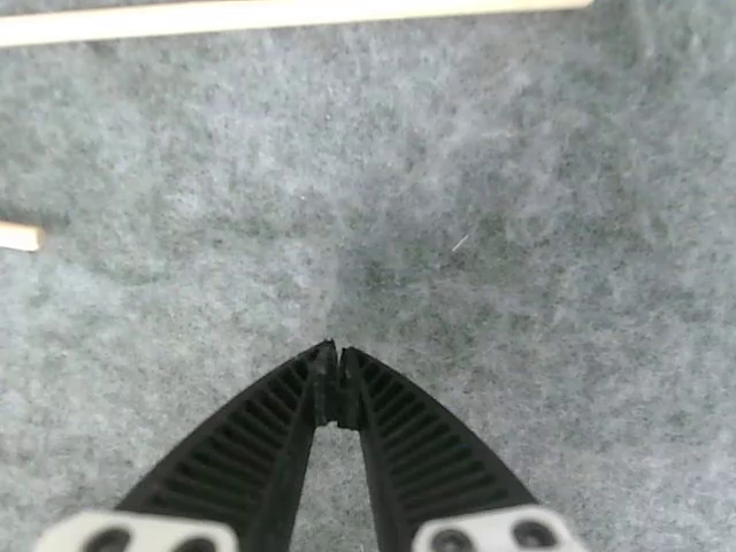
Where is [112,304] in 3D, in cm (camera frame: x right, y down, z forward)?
(-6.4, 0.7, 12.5)

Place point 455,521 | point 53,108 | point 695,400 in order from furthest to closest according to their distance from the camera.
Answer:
point 695,400
point 53,108
point 455,521

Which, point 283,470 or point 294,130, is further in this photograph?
point 294,130

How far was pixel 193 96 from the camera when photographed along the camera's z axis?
0.381ft

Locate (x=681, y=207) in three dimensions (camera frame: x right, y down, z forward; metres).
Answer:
(0.075, -0.017, 0.130)

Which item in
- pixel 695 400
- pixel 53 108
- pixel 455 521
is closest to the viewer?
pixel 455 521

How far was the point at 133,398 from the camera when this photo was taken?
0.13m

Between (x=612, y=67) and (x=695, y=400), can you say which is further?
(x=695, y=400)

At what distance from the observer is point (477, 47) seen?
11.8 centimetres

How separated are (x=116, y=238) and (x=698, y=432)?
16.3 centimetres

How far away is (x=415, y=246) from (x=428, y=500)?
0.06 m

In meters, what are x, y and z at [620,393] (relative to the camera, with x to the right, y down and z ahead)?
(0.066, 0.032, 0.142)

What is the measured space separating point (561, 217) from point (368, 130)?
52mm

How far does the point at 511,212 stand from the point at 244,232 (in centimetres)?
6.5

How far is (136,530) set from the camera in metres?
0.07

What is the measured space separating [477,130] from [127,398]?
109 mm

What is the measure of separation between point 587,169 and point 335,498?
0.353 feet

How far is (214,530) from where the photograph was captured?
0.07 meters

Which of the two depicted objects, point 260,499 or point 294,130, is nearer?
point 260,499

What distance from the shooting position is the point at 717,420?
146 mm

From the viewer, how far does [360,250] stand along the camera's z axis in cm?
12.6

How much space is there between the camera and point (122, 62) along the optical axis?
0.11 meters

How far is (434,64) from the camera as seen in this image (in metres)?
0.12
